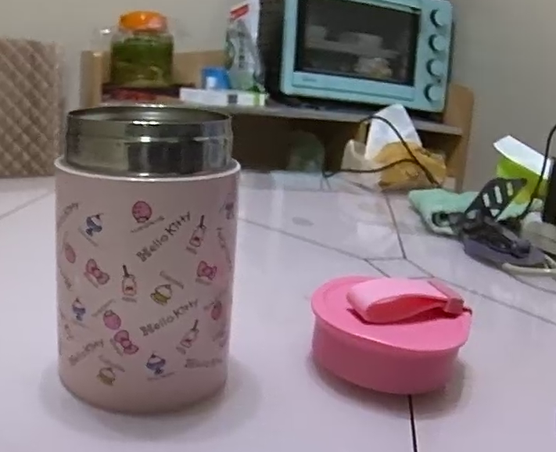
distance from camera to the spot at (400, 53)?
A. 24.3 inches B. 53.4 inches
B
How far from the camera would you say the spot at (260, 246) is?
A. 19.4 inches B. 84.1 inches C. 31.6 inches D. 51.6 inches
A
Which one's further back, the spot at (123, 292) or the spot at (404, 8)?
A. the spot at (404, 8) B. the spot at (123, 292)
A
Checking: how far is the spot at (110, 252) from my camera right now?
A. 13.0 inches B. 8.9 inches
B
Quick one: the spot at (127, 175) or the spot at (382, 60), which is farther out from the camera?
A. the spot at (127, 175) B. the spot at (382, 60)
B
